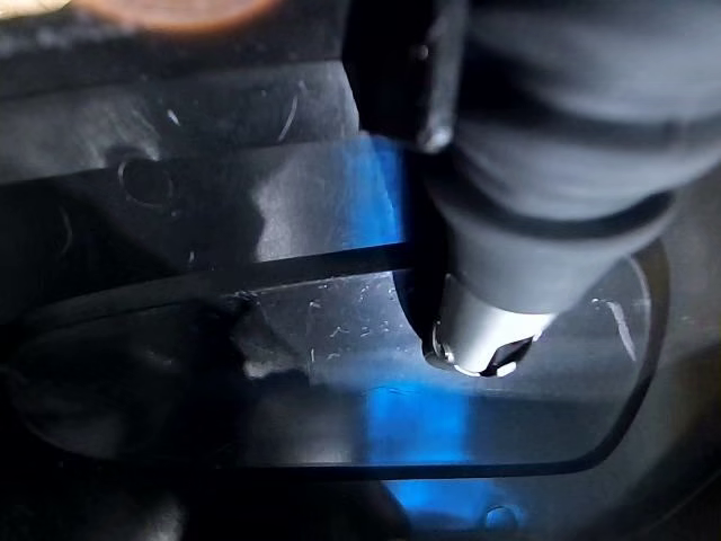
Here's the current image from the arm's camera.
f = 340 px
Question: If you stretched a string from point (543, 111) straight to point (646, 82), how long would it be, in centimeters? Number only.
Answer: 1.9

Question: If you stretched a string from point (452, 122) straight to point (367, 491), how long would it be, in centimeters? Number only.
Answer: 11.8

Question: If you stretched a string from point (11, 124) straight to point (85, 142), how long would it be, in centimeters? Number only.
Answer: 2.8

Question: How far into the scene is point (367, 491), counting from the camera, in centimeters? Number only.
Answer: 11.6

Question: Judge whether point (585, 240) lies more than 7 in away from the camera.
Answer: no

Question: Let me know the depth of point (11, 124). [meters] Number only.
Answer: 0.120

